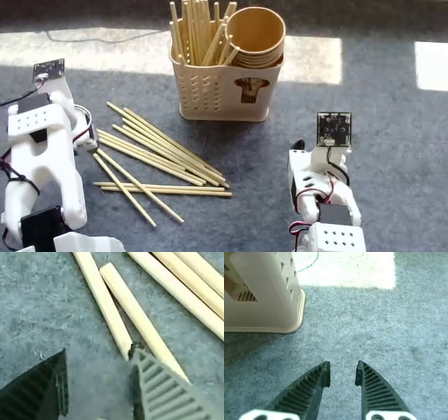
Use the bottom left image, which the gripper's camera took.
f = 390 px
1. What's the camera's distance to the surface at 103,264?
0.143 m
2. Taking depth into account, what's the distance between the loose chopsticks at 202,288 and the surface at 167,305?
0.015 m
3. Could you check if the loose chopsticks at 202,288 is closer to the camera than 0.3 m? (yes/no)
Yes
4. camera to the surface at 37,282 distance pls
0.145 m
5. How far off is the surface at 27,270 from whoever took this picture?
0.144 m
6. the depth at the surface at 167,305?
0.150 m
